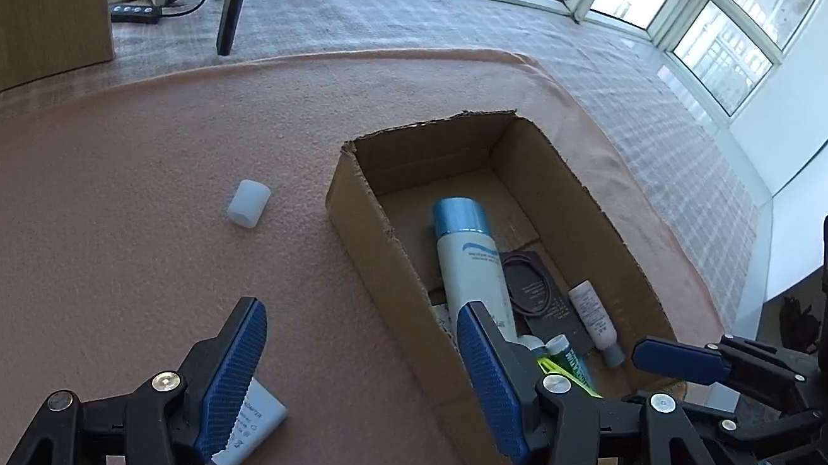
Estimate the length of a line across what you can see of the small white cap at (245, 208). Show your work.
Physical size ≈ 3.1 cm
Edge pixels: (238, 224), (258, 182)
Size in pixels = √((258 − 238)² + (224 − 182)²) = 47 px
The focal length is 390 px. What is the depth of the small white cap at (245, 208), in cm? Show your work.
Distance from the camera = focal length × physical size / size in pixels = 390 × 3.1 / 47 = 25.7 cm
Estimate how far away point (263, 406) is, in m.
0.166
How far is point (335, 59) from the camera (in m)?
0.373
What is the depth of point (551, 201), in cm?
28.7
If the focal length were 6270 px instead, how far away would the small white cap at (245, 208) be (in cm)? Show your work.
Distance from the camera = focal length × physical size / size in pixels = 6270 × 3.1 / 47 = 413.6 cm
